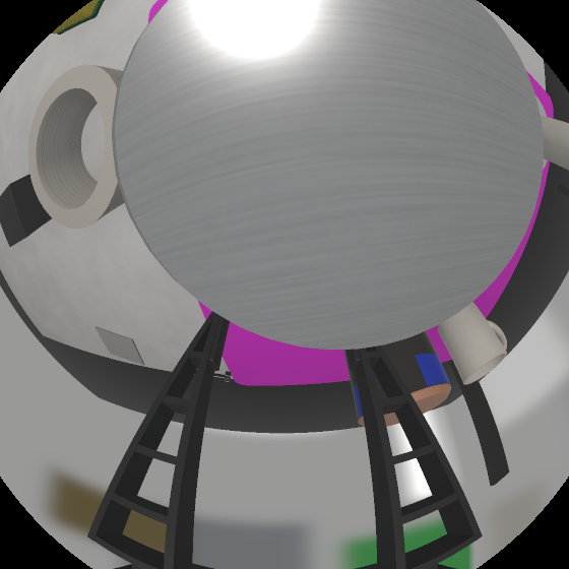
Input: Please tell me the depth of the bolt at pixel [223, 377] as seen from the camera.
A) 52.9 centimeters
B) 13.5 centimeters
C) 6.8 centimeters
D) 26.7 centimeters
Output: D
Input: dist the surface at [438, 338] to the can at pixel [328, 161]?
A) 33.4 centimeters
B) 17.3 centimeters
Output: A
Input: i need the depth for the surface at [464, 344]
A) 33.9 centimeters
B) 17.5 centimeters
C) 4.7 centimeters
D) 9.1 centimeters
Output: B
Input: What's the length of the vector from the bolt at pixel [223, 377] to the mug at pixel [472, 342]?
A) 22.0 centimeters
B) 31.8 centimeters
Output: B
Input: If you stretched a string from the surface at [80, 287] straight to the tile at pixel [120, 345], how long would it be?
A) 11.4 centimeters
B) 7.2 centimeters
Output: A
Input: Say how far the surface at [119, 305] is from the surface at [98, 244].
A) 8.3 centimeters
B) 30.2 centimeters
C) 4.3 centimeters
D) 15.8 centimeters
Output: A
